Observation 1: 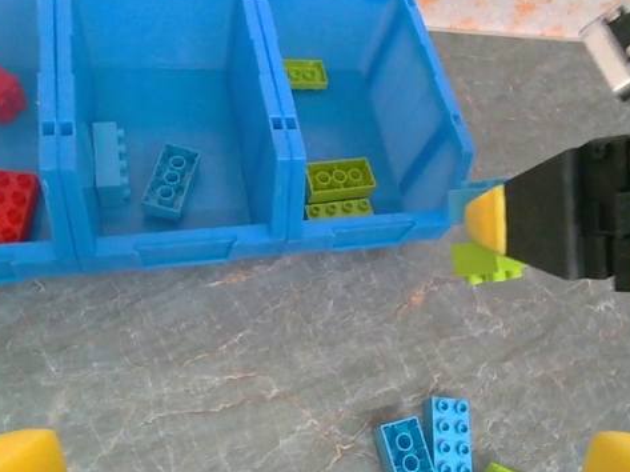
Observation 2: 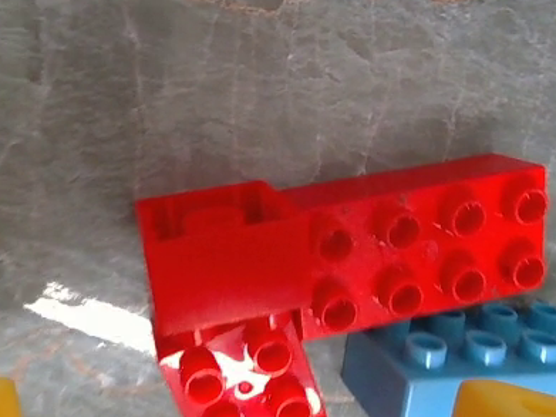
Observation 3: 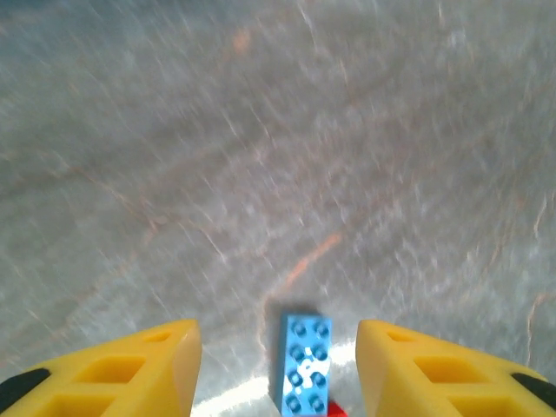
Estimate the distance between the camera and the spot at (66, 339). 210 mm
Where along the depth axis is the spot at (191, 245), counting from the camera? 236 mm
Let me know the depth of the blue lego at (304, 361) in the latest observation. 225 mm
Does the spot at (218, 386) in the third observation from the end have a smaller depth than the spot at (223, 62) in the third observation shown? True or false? false
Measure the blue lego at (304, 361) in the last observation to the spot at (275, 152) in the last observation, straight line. 149 mm
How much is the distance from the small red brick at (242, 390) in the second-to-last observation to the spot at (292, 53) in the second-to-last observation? 79 mm
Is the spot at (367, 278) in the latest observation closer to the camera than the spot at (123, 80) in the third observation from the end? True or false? true
